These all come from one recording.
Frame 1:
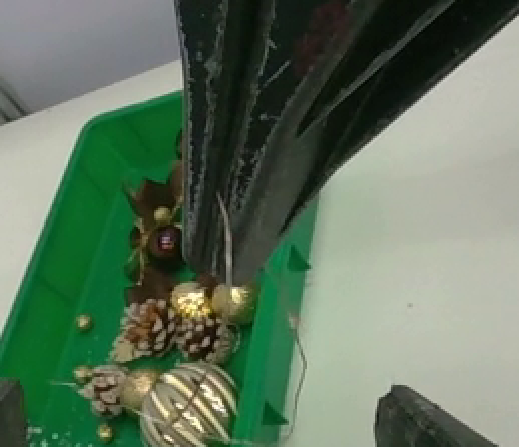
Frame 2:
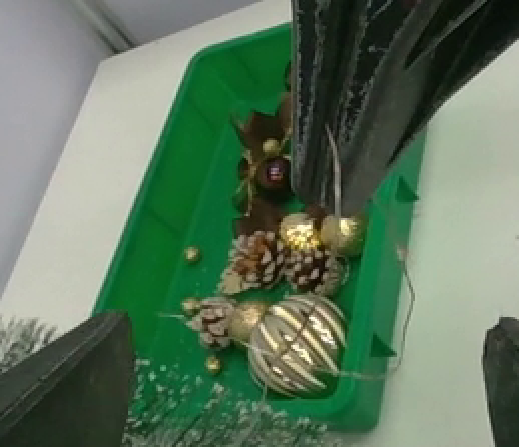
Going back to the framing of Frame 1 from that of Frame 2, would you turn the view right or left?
Right
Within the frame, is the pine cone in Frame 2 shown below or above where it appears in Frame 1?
Above
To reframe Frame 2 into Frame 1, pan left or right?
Right
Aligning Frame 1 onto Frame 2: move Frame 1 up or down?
Up
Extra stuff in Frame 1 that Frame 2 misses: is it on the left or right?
Right
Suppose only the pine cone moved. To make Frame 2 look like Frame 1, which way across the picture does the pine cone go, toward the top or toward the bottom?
Toward the bottom
